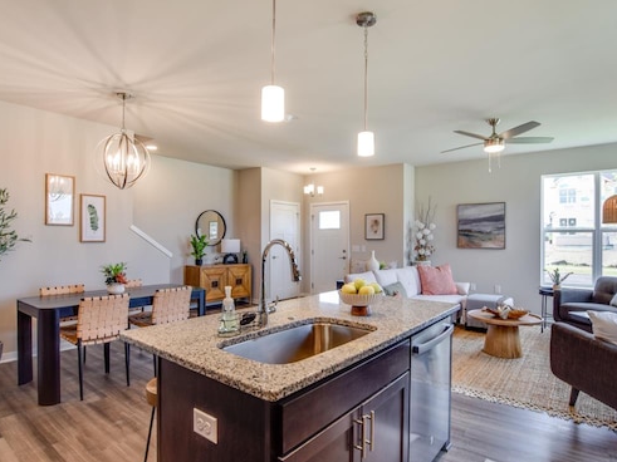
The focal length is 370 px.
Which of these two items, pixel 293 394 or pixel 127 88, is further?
pixel 127 88

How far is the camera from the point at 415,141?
5.37 meters

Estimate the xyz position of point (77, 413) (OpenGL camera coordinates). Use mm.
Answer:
(-1716, -1357, -2742)

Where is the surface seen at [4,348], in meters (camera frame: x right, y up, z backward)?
(-3.19, -1.23, -3.88)

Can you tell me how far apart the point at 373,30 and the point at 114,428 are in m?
3.25

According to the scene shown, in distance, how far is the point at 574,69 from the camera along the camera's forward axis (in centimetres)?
311

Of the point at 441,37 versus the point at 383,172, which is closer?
the point at 441,37

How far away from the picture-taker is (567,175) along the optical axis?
231 inches

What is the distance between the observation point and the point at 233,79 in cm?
334

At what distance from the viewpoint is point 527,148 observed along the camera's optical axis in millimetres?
5839

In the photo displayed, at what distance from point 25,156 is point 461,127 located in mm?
5041

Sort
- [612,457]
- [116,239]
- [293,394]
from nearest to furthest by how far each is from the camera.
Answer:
[293,394], [612,457], [116,239]

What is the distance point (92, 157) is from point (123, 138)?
85 cm

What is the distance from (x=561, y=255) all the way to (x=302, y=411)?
20.6 ft

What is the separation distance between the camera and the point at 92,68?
3.10 m

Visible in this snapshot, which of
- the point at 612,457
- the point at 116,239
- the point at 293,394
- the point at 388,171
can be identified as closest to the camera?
the point at 293,394

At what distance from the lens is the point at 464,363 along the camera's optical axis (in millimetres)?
3824

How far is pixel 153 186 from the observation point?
21.0 ft

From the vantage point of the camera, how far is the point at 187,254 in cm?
691

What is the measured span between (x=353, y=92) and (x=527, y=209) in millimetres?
4155

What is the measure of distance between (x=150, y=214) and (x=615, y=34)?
6194mm

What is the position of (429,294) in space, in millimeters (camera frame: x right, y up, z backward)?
(1835, -967, -5661)

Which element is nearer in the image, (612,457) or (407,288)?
(612,457)
